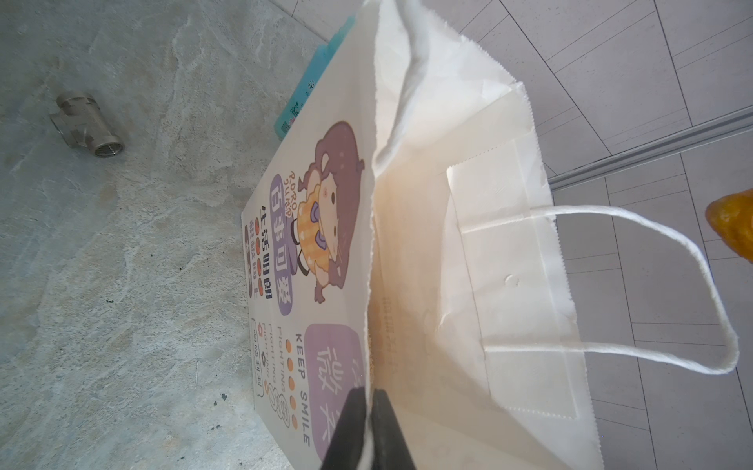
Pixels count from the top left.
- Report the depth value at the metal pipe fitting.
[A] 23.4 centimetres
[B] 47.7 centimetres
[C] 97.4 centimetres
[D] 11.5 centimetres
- A
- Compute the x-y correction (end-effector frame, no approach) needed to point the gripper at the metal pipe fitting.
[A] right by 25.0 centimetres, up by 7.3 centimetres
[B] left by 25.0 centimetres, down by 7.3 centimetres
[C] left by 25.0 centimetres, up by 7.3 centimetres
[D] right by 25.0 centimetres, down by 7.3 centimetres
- C
